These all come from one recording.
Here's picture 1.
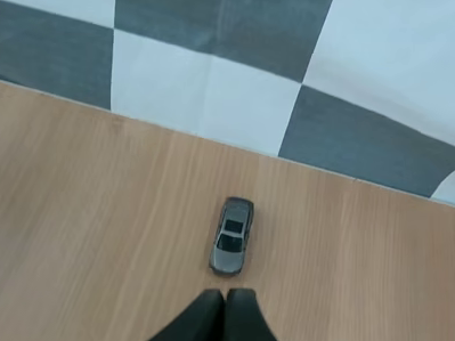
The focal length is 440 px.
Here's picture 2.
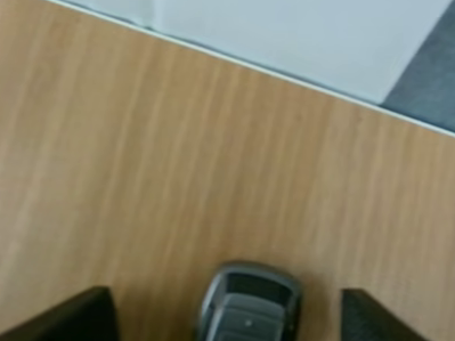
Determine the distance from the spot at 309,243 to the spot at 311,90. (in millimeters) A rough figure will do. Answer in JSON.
{"value_mm": 48}

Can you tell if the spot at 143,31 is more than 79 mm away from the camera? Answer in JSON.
{"value": true}

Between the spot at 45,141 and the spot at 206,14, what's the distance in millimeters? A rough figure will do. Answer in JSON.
{"value_mm": 59}

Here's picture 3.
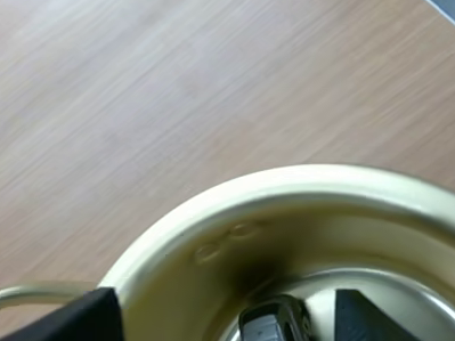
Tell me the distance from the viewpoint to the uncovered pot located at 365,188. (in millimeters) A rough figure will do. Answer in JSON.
{"value_mm": 118}

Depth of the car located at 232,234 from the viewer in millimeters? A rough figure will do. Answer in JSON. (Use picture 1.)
{"value_mm": 346}

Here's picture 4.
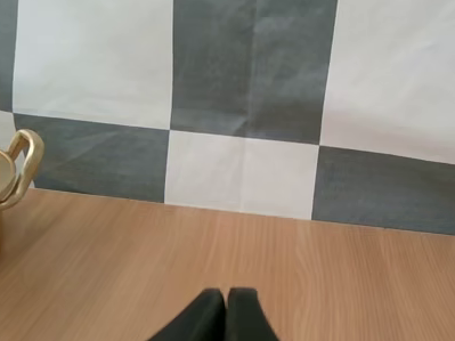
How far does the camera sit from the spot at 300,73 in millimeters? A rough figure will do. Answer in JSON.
{"value_mm": 432}

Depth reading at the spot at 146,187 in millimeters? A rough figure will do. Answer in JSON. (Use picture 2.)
{"value_mm": 132}

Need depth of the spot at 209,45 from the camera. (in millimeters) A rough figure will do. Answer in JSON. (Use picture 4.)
{"value_mm": 444}

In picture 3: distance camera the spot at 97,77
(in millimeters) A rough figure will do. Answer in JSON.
{"value_mm": 287}

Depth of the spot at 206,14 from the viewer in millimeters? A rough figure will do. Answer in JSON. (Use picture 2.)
{"value_mm": 130}

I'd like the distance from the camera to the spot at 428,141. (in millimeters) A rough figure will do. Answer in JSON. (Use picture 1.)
{"value_mm": 358}

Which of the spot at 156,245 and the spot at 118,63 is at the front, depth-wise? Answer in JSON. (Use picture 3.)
{"value": "spot at 156,245"}

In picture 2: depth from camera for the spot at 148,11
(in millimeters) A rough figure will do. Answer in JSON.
{"value_mm": 135}

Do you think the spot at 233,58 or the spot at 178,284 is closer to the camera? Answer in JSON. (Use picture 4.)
{"value": "spot at 178,284"}

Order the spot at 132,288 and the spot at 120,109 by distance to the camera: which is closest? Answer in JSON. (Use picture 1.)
{"value": "spot at 132,288"}

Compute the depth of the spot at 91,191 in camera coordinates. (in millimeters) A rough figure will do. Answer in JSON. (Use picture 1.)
{"value_mm": 374}

